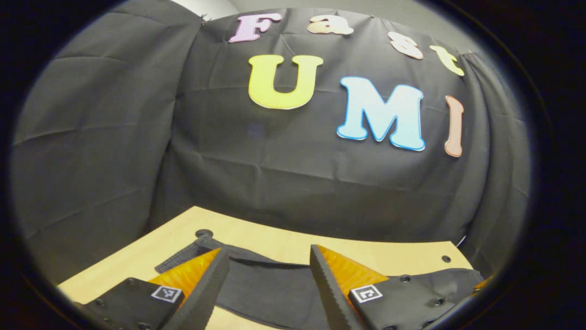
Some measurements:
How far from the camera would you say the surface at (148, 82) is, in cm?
67.3 centimeters
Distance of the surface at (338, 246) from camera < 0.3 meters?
no
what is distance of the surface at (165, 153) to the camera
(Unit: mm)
978 millimeters
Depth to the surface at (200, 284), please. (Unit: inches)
2.8 inches
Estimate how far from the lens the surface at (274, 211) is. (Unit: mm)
769 millimeters
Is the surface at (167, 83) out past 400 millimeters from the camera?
yes
